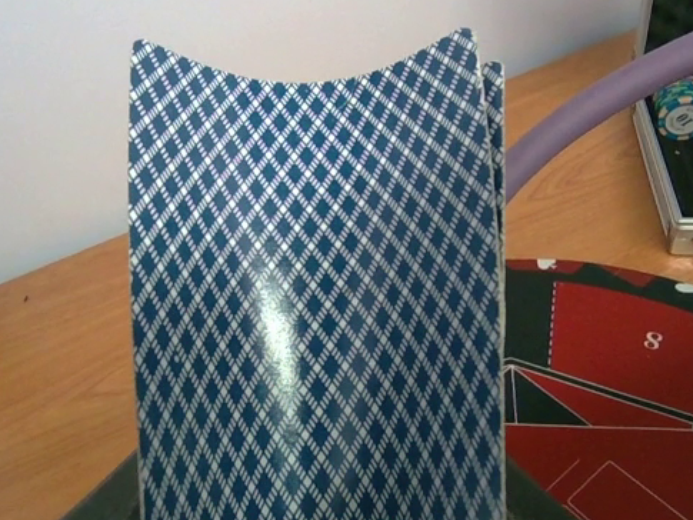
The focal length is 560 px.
- Please verify whether the lens is less than 210 millimeters from the surface at (265, 116).
A: Yes B: No
- A: Yes
- Range to the surface at (157, 390)?
A: 115 millimeters B: 70 millimeters
- B: 70 millimeters
- Of the surface at (530, 396) and the surface at (186, 486), which one is farther from the camera?
A: the surface at (186, 486) B: the surface at (530, 396)
- B: the surface at (530, 396)
- Give me the depth of the surface at (243, 350).
A: 34 millimeters B: 73 millimeters C: 50 millimeters
- B: 73 millimeters
- For my depth test, please say which of the surface at (297, 239) and the surface at (616, 283) is the farther object.
A: the surface at (297, 239) B: the surface at (616, 283)
- B: the surface at (616, 283)
